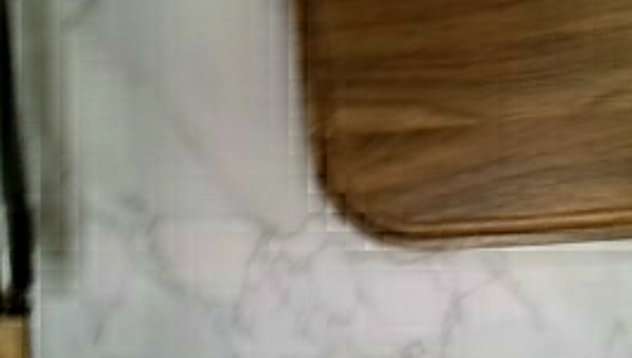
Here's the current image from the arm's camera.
Q1. How far away from the viewer does the point at (583, 192) sit in cm?
A1. It's roughly 36.2 centimetres from the lens.

Q2. Report the depth value at the point at (559, 347). Give it in cm.
A2. I'd estimate 37.4 centimetres.

Q3. From where the camera sits, does the point at (311, 60) lie nearer than the point at (8, 309)? Reply YES or NO.
A3. NO

Q4. Would you say the point at (182, 232) lies more than 99 centimetres from where the camera is? Reply YES or NO.
A4. NO

Q5. If you stretched a string from the point at (284, 299) straight to the point at (559, 347), how long would it be in cm?
A5. 14.7 centimetres or so.

Q6. I want to know how far the point at (339, 132) is from the camera. Give it in cm.
A6. The depth is 38.6 centimetres.

Q7. what depth is the point at (284, 299) at
Give it in cm.
A7. I'd say 40.2 centimetres.

